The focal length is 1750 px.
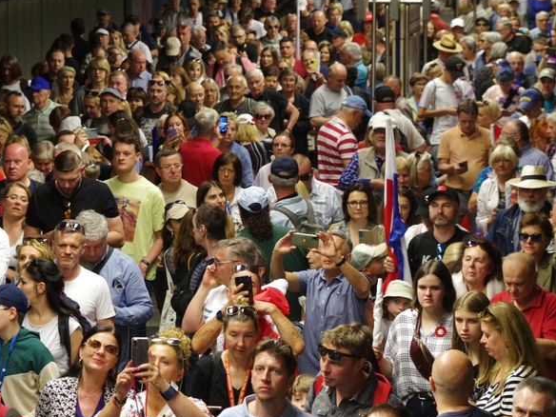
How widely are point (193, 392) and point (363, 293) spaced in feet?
5.90

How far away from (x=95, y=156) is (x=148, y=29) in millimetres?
15267

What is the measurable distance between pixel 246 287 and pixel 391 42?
504 inches

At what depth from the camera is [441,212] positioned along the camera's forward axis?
10.7m

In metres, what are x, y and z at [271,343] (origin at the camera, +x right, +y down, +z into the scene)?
(-0.03, 0.54, 7.08)

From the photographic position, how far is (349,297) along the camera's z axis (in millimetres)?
9485

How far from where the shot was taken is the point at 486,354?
8.15m

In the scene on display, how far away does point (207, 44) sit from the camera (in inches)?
963

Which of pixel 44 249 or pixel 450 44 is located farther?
pixel 450 44

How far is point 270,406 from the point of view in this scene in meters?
6.99

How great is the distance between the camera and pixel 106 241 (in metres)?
9.98

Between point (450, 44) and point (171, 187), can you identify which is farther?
point (450, 44)

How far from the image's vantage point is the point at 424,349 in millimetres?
8630

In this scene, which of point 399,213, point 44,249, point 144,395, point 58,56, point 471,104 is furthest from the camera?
point 58,56

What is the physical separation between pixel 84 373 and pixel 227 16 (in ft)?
64.6

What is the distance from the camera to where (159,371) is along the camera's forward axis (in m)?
7.12

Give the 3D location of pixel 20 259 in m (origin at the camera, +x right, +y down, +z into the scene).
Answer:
(-1.33, 0.26, 9.00)

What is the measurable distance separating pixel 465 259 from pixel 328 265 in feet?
2.40

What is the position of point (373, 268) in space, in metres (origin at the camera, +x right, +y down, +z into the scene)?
(0.54, 0.34, 9.98)

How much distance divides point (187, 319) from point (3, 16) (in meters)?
15.5

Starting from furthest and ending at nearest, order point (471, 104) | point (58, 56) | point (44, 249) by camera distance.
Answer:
point (58, 56)
point (471, 104)
point (44, 249)

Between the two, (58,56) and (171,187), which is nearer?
(171,187)

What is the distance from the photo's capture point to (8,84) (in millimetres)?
17658
